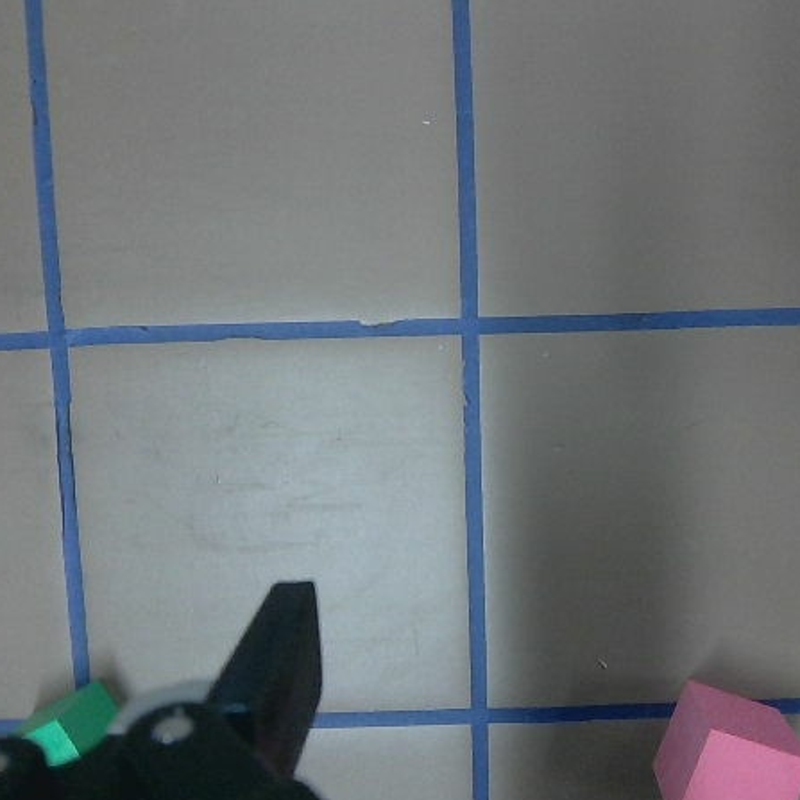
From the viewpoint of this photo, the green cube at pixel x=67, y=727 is 456 millimetres away.
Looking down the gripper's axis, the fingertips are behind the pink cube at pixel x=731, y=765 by 250 millimetres.
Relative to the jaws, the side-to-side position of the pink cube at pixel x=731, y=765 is 101 millimetres to the right.
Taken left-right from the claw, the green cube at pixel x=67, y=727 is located 259 millimetres to the left.
